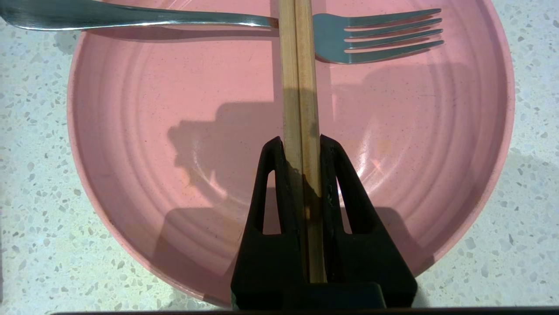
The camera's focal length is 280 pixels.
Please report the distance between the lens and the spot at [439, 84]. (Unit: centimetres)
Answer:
14.8 cm
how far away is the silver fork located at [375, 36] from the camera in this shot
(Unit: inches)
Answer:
6.1 in
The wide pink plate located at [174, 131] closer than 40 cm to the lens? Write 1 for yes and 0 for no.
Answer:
1
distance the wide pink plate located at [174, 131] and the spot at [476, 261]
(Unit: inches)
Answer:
6.9 in
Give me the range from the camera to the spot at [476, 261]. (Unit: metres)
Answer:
0.147 m
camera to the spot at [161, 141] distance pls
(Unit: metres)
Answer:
0.155 m
